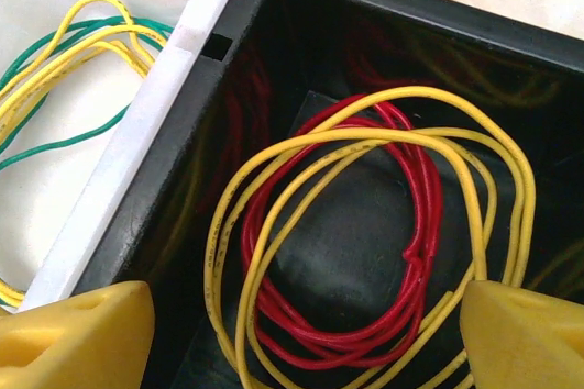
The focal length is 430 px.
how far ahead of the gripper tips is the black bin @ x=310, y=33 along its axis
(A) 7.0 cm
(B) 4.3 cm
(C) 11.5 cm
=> A
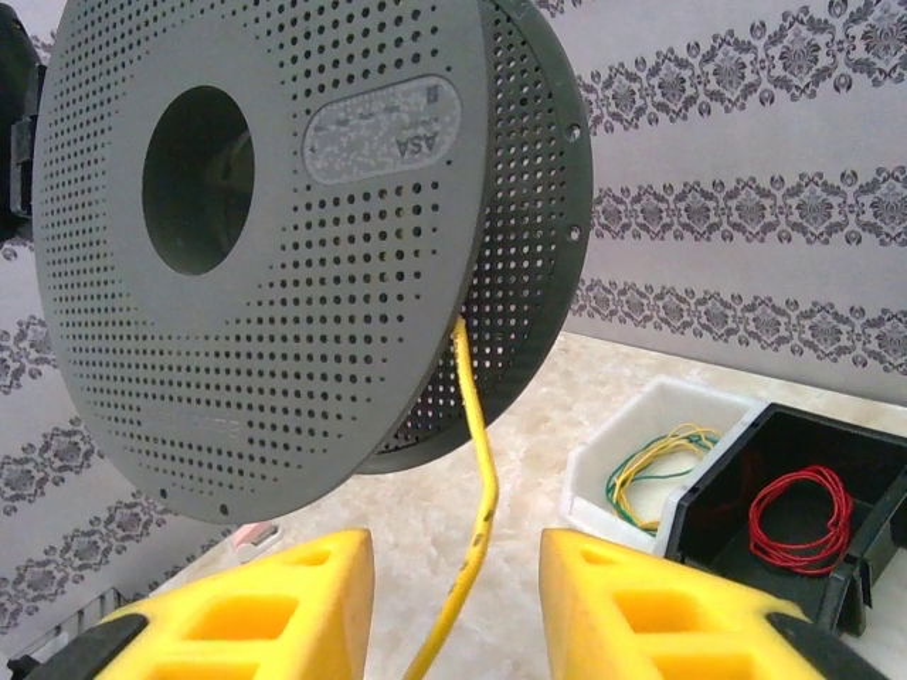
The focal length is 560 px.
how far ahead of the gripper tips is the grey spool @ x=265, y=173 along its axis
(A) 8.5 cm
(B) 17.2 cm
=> A
